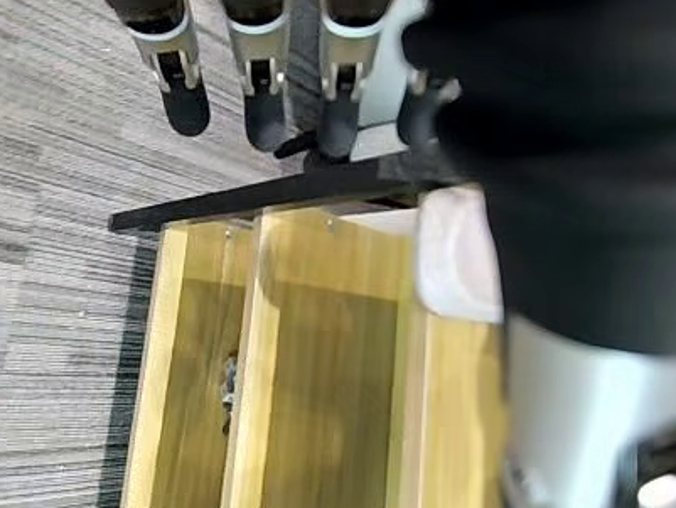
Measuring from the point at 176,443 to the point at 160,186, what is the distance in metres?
0.337

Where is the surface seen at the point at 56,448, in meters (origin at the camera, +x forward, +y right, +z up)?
(0.647, -0.335, -0.230)

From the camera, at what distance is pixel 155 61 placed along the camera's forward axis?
152mm

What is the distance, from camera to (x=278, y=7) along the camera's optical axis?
5.30 inches

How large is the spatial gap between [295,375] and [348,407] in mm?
77

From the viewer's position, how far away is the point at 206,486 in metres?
0.656

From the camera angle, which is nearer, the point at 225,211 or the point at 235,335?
the point at 225,211

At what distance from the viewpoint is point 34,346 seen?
0.629 m

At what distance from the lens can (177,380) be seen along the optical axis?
63.5 cm

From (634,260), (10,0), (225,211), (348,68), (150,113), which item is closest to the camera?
(634,260)

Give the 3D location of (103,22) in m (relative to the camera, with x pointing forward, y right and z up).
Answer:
(0.679, -0.304, 0.300)

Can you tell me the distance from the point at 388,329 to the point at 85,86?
484mm

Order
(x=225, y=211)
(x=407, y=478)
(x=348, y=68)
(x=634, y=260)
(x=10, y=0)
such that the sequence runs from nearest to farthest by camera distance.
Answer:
(x=634, y=260) < (x=348, y=68) < (x=407, y=478) < (x=225, y=211) < (x=10, y=0)

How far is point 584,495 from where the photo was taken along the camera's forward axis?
6.7cm

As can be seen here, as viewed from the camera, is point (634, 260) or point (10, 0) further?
point (10, 0)

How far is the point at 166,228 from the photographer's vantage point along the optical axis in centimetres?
63.0

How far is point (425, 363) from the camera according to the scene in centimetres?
35.7

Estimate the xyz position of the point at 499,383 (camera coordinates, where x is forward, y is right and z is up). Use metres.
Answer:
(0.428, 0.129, -0.103)

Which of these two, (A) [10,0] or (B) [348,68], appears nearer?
(B) [348,68]

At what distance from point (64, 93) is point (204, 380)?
392mm

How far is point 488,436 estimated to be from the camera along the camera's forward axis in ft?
1.349

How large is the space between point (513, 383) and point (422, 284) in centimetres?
27.4

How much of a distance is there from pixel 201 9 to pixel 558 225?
0.842 m
